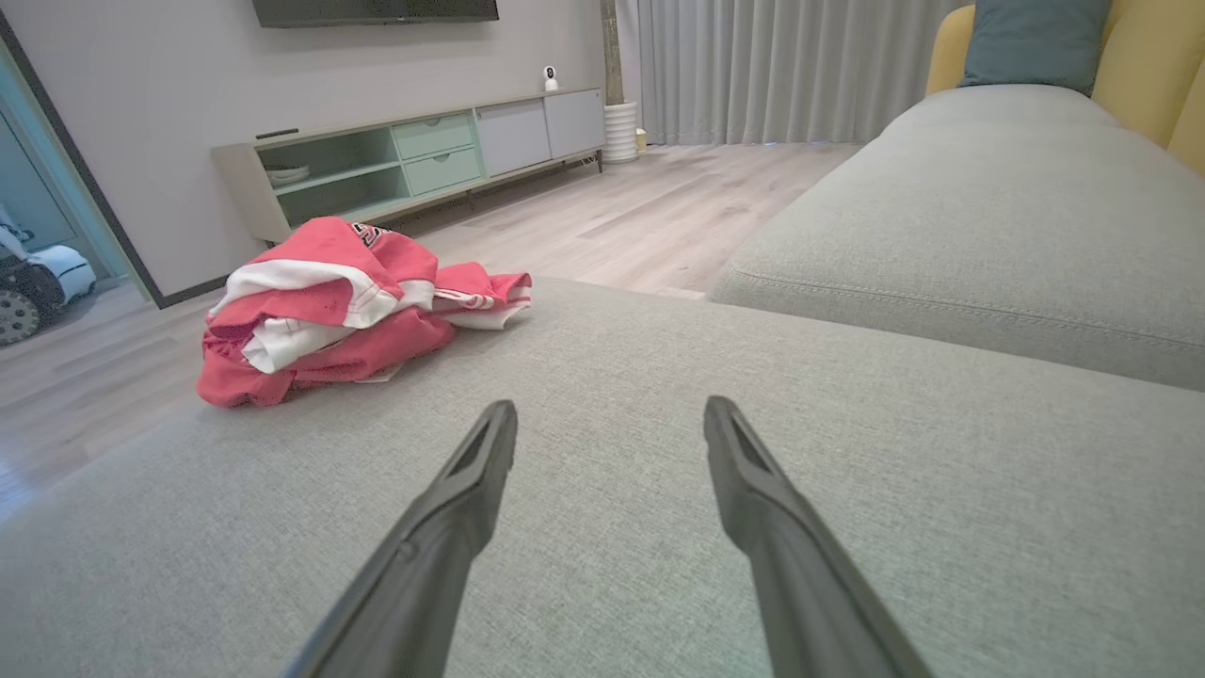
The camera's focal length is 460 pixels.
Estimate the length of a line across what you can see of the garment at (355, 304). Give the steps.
Actual span ~ 11.2 cm
Opposite edges: (332, 217), (374, 375)
Apparent span = sqrt((374 - 332)**2 + (375 - 217)**2) = 163 px
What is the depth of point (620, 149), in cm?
324.6
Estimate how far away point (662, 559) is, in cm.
16.8
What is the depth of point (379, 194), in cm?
208.8
